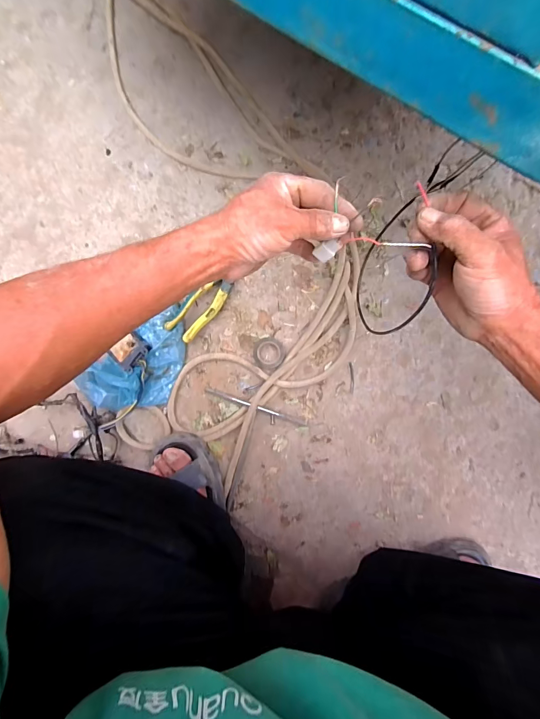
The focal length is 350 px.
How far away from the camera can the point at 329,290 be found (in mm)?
595

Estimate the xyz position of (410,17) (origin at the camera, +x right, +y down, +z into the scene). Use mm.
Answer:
(84, -204, 203)

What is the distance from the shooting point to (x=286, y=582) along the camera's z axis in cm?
59.8

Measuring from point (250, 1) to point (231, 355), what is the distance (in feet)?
1.427

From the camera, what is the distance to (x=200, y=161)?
0.616 meters

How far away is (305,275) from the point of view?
0.600 metres

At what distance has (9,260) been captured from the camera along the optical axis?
25.27 inches

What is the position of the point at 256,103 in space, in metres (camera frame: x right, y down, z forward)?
(-0.025, -0.452, 0.607)

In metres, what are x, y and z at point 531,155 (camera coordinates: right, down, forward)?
(0.163, -0.127, 0.215)

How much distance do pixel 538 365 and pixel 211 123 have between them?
631 millimetres

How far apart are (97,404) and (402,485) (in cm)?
52.5

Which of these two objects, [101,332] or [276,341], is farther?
[276,341]

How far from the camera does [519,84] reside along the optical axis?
195 millimetres

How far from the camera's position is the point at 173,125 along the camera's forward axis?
618mm

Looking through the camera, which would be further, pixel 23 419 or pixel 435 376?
pixel 23 419

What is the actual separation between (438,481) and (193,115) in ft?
2.529

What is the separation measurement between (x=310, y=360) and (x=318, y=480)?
0.205 metres

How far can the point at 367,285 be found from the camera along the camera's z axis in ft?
1.961

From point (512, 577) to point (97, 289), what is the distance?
0.487m

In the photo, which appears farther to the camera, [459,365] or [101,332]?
[459,365]

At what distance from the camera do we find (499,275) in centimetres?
25.8

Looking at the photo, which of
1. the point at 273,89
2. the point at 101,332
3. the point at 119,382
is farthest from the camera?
the point at 273,89

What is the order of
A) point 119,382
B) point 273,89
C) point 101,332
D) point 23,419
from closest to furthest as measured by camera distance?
point 101,332
point 119,382
point 273,89
point 23,419
